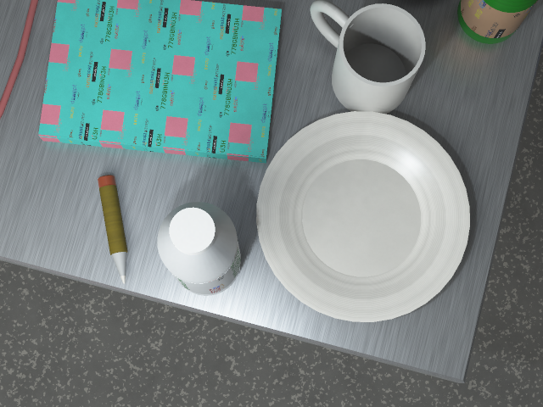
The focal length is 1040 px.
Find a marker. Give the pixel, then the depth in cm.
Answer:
[114,222], 84.4 cm

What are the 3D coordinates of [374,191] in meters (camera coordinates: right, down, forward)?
(0.085, -0.010, 0.861)

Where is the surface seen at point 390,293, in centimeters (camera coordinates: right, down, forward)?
(9.6, 7.3, 83.9)

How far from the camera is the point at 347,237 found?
85.4 centimetres

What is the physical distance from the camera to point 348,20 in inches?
31.33

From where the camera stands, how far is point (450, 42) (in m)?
0.888

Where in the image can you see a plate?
[363, 216]

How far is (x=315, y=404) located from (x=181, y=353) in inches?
8.42

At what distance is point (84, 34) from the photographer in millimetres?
867

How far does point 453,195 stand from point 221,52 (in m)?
0.224

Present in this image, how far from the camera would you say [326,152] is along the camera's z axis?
2.823 ft

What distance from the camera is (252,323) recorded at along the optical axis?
0.846m

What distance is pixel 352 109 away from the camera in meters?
0.870

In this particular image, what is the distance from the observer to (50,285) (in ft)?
5.204

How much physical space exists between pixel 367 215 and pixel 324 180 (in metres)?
0.046

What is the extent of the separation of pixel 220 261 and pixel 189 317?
87.5cm
